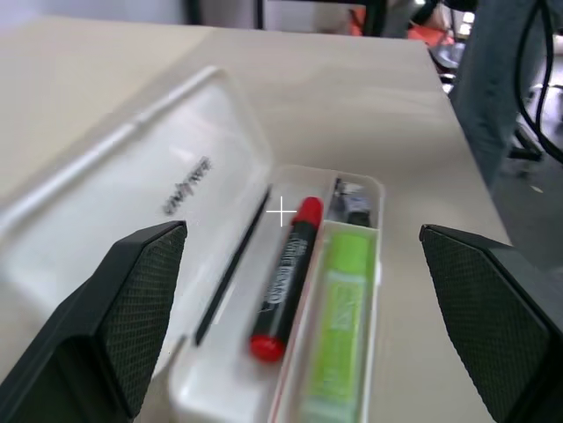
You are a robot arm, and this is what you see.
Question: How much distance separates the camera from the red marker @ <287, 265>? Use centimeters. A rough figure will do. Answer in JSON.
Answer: {"answer_cm": 21}

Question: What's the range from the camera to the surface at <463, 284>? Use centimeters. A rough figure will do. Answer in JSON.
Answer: {"answer_cm": 8}

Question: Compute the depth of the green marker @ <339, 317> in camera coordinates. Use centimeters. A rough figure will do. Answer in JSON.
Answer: {"answer_cm": 18}

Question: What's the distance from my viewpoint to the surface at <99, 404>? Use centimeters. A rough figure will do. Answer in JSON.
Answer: {"answer_cm": 6}

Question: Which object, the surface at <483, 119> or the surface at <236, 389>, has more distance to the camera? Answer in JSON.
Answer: {"answer": "surface at <483, 119>"}

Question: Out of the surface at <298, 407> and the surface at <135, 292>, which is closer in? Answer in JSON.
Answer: {"answer": "surface at <135, 292>"}

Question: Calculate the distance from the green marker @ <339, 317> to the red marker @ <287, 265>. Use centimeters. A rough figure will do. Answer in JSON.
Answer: {"answer_cm": 5}

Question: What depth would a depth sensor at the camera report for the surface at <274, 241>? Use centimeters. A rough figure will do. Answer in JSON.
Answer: {"answer_cm": 23}

